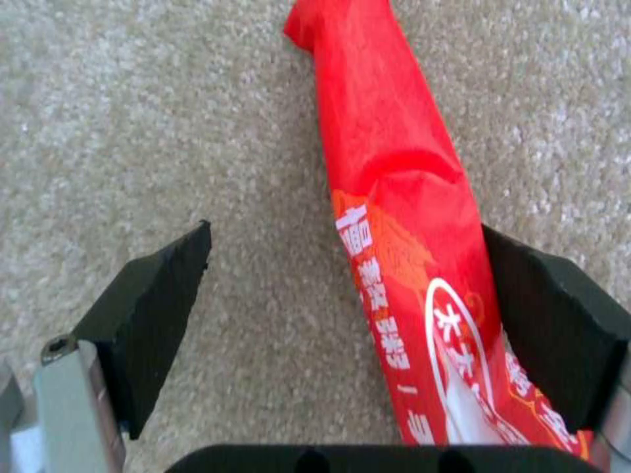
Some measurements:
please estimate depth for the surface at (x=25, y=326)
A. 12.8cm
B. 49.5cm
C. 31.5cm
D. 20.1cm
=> A.
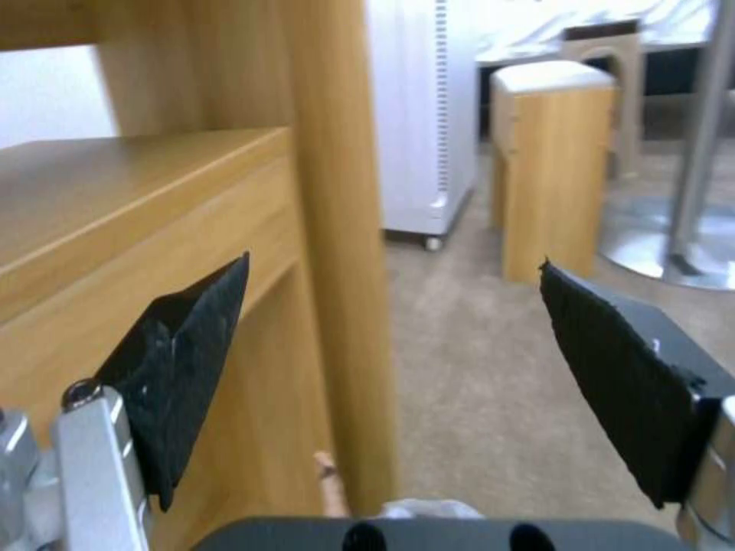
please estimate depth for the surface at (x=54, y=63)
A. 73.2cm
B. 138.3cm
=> A.
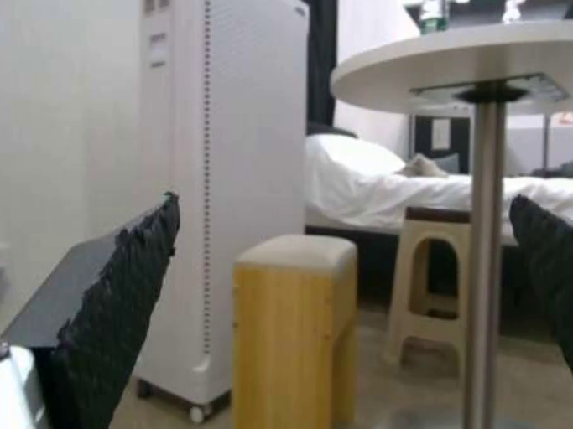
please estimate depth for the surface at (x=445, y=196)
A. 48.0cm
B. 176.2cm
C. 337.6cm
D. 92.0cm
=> B.
